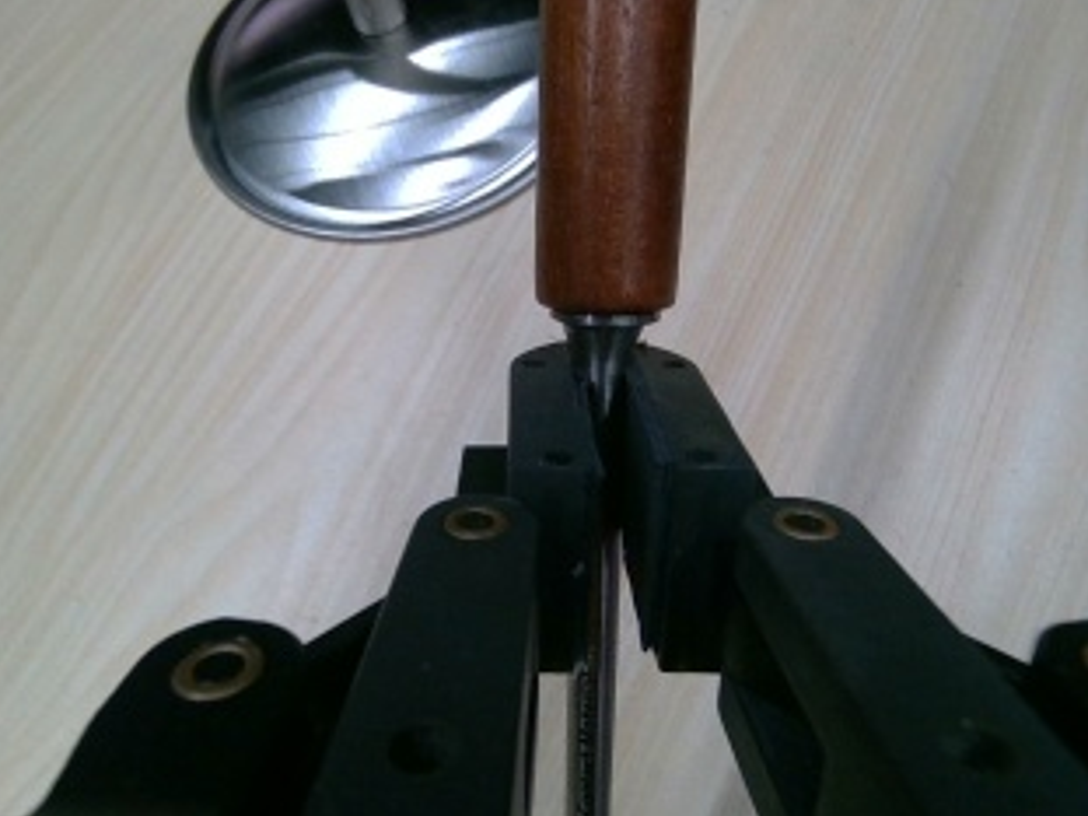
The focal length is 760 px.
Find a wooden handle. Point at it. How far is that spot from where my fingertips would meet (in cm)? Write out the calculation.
Where the fingertips would meet: pixel (614, 453), depth ≈ 11.2 cm
Wooden handle: pixel (613, 33), depth ≈ 8.8 cm
Forward = object depth − fingertip depth = 8.8 − 11.2 = -2.4 cm
Right of the fingertips ≈ -0.2 cm
Down from the fingertips ≈ -5.0 cm
Total distance = √(forward² + right² + down²) = √((-2.4)² + (-0.2)² + (-5.0)²) = 5.5 cm
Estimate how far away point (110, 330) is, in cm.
23.7
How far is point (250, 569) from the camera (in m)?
0.204
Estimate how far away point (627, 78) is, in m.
0.089
